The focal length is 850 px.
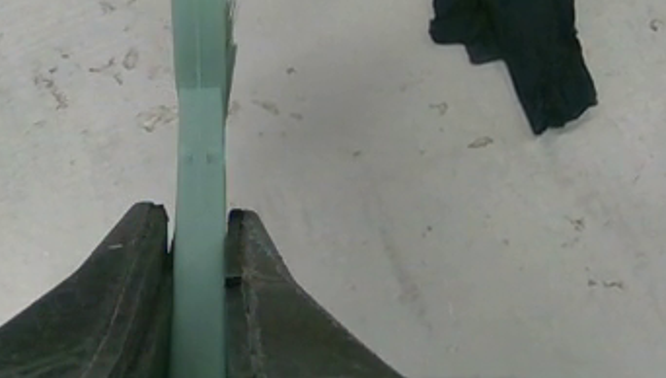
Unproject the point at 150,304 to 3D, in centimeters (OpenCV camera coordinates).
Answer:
(-2.1, 1.3, 9.7)

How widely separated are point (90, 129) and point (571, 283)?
22.4cm

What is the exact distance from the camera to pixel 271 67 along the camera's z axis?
0.396 meters

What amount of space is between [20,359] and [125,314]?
15mm

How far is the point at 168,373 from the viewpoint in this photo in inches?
4.13

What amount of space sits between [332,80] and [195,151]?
10.99 inches

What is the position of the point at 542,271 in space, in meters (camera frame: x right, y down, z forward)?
(0.088, 0.035, 0.379)

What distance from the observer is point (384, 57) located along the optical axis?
0.400m

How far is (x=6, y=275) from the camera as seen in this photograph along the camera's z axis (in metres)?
0.364

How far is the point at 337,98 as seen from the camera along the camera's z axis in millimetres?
393

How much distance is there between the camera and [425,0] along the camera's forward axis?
16.08 inches

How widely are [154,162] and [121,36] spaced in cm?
6.6

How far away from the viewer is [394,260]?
0.376 m

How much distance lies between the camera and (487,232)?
1.252 ft

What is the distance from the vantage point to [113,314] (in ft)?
0.299

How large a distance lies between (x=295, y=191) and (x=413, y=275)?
0.207 feet

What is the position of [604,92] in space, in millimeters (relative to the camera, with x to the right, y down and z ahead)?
(123, -45, 401)
